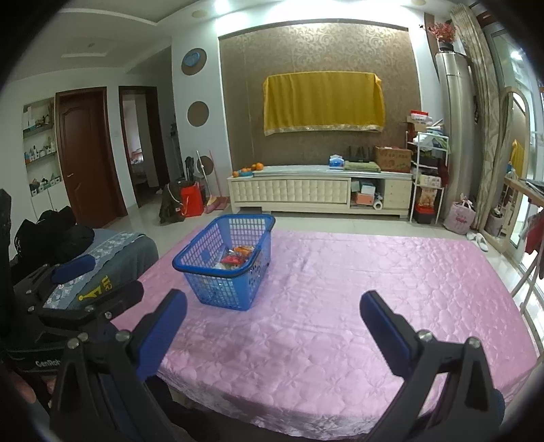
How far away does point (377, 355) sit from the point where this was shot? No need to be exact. 29cm.
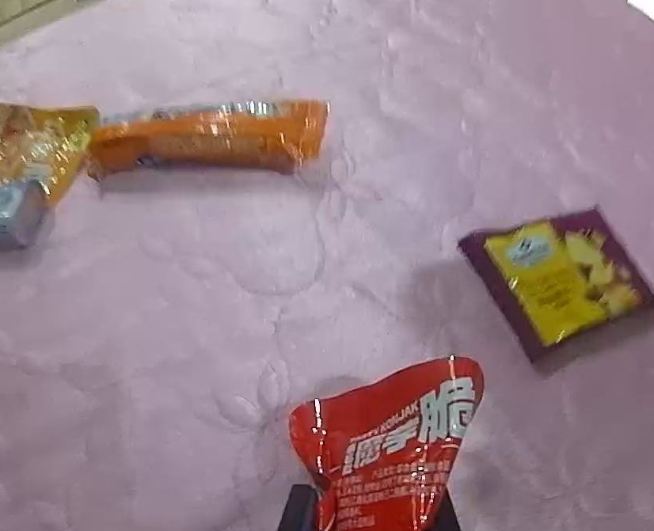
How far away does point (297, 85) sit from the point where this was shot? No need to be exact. 23cm.
